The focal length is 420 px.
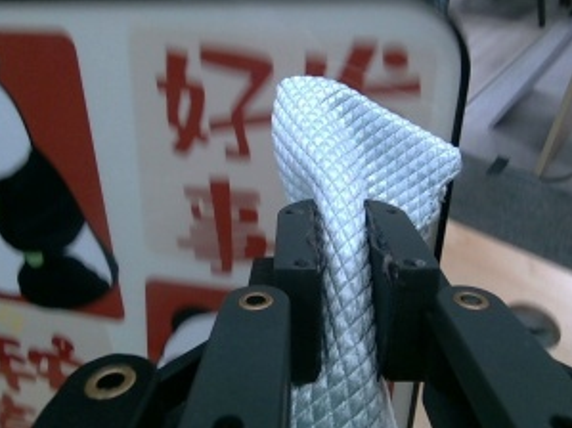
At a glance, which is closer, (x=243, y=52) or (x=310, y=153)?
(x=310, y=153)

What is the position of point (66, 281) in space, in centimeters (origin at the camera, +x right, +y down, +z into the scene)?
(-11.5, 3.6, 22.2)

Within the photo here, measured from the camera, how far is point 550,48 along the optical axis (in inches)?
92.26

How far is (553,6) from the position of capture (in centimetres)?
267.9

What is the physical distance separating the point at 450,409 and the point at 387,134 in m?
0.074

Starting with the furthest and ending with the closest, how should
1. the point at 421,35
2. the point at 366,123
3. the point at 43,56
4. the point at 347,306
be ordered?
1. the point at 43,56
2. the point at 421,35
3. the point at 366,123
4. the point at 347,306

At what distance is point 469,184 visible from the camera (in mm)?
1513

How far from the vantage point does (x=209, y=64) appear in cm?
15.9

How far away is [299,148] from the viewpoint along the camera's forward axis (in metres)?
0.097

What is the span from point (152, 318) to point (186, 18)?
0.145m

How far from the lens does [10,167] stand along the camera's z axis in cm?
20.0

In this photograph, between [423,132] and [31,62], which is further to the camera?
[31,62]

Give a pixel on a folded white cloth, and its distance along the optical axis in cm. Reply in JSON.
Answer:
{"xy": [351, 176], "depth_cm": 9.2}

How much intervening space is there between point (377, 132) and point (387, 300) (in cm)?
5.5

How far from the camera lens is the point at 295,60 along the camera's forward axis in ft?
0.500

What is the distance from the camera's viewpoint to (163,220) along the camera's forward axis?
19.2 centimetres

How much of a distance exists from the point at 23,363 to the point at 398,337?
0.874 feet

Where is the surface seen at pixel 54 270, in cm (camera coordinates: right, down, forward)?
(-12.0, 2.9, 22.1)
